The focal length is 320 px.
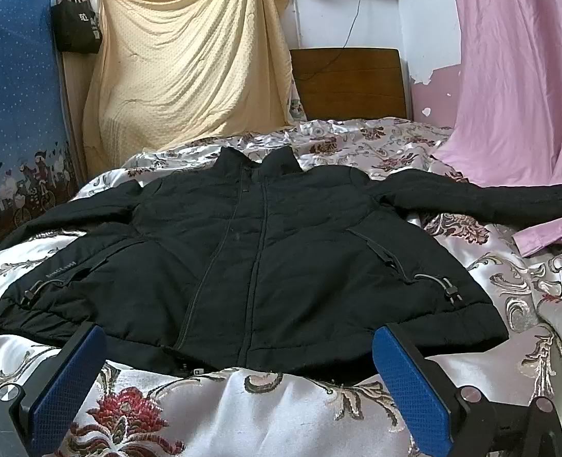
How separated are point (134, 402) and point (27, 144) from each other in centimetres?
132.3

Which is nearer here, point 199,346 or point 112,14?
point 199,346

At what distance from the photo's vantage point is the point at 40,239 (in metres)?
0.436

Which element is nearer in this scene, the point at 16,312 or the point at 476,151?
the point at 16,312

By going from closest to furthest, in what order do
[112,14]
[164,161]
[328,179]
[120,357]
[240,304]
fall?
[120,357], [240,304], [328,179], [164,161], [112,14]

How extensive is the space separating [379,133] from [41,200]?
1462 mm

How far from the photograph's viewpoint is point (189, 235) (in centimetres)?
46.4

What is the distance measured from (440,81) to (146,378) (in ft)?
5.839

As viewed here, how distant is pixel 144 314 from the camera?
10.49 inches

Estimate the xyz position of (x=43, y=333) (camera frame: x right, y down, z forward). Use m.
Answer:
(-0.206, 0.093, 0.213)

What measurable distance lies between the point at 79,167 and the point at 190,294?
1.522 metres

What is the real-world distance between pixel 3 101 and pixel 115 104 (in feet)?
2.181

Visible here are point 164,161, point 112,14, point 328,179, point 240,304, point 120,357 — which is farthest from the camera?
point 112,14

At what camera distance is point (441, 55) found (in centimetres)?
132.9

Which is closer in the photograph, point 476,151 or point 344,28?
point 476,151

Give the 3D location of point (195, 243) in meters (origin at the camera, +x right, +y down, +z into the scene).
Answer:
(-0.118, 0.021, 0.432)

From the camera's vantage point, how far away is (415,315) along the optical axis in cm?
25.0

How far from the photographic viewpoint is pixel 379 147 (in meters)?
1.112

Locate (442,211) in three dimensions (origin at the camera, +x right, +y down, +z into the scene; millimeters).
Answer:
(293, -31, 523)

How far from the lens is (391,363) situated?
9.9cm

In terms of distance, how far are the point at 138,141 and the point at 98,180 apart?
698 mm

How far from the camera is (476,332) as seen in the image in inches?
7.64

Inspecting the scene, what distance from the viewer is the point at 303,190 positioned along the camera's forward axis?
665 millimetres
